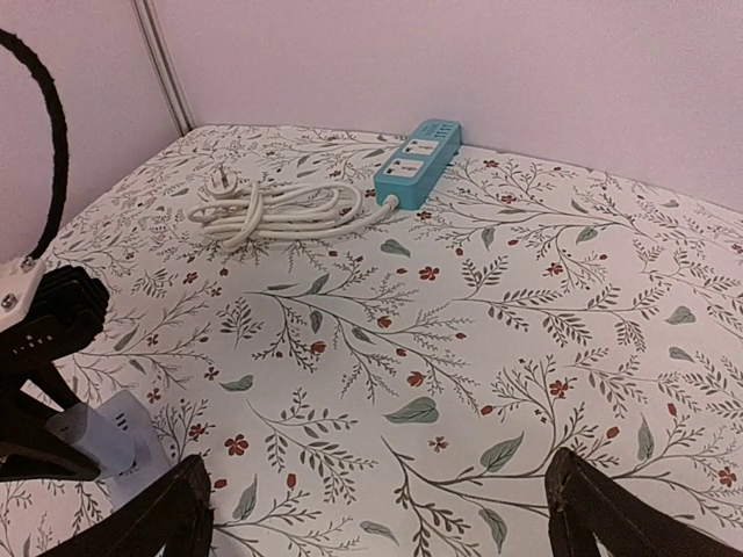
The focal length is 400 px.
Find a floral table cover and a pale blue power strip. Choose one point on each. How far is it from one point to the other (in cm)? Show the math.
Floral table cover: at (377, 388), depth ≈ 25.9 cm
Pale blue power strip: at (413, 168), depth ≈ 39.6 cm
Difference in the image plane ≈ 18.9 cm
Depth difference = 39.6 − 25.9 = 13.7 cm
Distance = √(difference in the image plane² + depth difference²) = √(18.9² + 13.7²) = 23.3 cm
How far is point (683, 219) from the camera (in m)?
0.33
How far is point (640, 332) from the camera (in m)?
0.25
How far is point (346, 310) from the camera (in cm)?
31.3
